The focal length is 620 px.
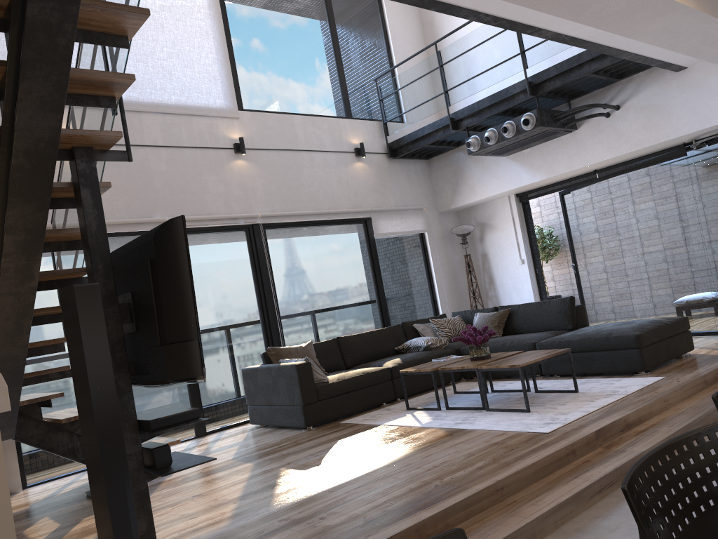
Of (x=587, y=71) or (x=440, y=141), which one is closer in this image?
(x=587, y=71)

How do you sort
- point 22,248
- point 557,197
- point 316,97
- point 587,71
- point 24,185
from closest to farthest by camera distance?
1. point 24,185
2. point 22,248
3. point 587,71
4. point 316,97
5. point 557,197

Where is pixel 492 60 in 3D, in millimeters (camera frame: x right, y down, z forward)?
(1451, -2371, 6756)

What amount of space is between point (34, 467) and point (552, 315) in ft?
16.5

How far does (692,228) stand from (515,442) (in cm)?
434

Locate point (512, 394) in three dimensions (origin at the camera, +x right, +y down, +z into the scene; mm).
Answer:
(1298, 979, 5267)

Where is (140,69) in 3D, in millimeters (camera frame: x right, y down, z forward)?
(-2149, -2064, 6118)

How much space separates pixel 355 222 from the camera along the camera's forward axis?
7.69 metres

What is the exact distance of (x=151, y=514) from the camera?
3.08 meters

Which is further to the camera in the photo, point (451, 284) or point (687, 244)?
point (451, 284)

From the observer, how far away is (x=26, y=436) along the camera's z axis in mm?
4642

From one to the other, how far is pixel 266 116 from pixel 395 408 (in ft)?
11.7

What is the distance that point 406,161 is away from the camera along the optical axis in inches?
328

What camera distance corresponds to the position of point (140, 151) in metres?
6.00

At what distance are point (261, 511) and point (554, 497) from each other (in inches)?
58.7

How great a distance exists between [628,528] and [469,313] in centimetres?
473

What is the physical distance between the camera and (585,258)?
27.2ft

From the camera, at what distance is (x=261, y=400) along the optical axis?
5832 mm

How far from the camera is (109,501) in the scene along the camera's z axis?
202 centimetres

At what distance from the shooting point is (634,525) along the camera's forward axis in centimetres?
276

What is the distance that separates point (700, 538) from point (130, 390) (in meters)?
2.60

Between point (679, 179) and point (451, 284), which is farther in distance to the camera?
point (451, 284)

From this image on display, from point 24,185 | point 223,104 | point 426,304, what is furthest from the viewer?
point 426,304
